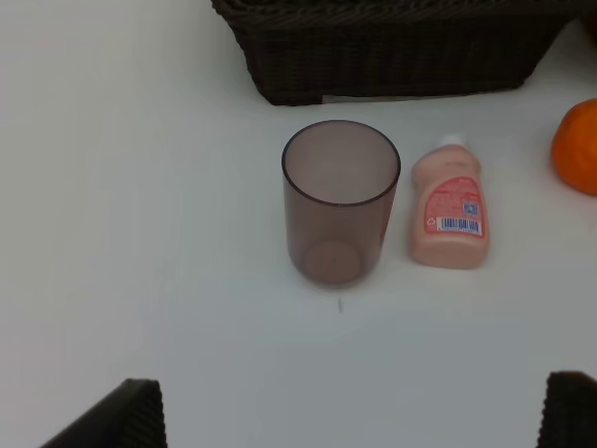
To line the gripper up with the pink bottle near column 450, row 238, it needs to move 7 centimeters right.
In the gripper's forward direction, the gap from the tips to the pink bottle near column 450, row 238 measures 28 centimeters.
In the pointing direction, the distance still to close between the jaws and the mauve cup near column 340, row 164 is 26 centimeters.
